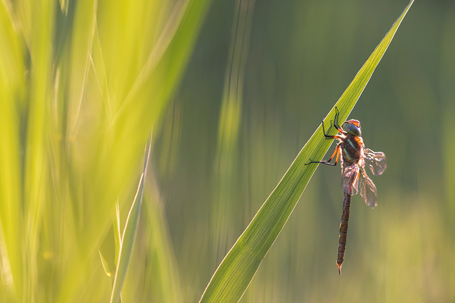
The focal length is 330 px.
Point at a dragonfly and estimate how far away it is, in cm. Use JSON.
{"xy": [353, 171], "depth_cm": 12.7}
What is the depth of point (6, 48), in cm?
5.3
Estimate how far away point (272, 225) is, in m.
0.061
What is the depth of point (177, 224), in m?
0.174
